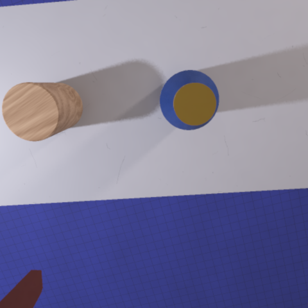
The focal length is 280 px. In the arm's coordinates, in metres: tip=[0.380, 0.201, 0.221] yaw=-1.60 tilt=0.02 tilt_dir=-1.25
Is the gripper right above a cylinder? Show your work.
Cylinder: pixel (41, 109)
Spot straight below the gripper: (166, 146)
Offset right in the image ≈ -0.123 m
Offset up in the image ≈ 0.049 m
Image right, in the arm's axes = (cos(yaw), sin(yaw)) = (cos(-1.60), sin(-1.60)) = (-0.029, -1.000)
Image up, in the arm's axes = (-sin(yaw), cos(yaw)) = (1.000, -0.029)
Move = offset right × image right + offset up × image up = -0.123 × (-0.029, -1.000) + 0.049 × (1.000, -0.029) = (0.053, 0.122) m
New position = tip + move = (0.380, 0.201) + (0.053, 0.122) = (0.433, 0.323) m
Length of the move = √(0.053² + 0.122²) = 0.133 m
Lined up (within 0.02 m)? 0.133 ≥ 0.02, so no
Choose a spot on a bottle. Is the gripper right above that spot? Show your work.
Bottle: pixel (189, 99)
Spot straight below the gripper: (166, 146)
Offset right in the image ≈ 0.012 m
Offset up in the image ≈ 0.066 m
Image right, in the arm's axes = (cos(yaw), sin(yaw)) = (cos(-1.60), sin(-1.60)) = (-0.029, -1.000)
Image up, in the arm's axes = (-sin(yaw), cos(yaw)) = (1.000, -0.029)
Move = offset right × image right + offset up × image up = 0.012 × (-0.029, -1.000) + 0.066 × (1.000, -0.029) = (0.066, -0.014) m
New position = tip + move = (0.380, 0.201) + (0.066, -0.014) = (0.446, 0.187) m
Length of the move = √(0.066² + (-0.014)²) = 0.067 m
Lined up (within 0.02 m)? 0.067 ≥ 0.02, so no
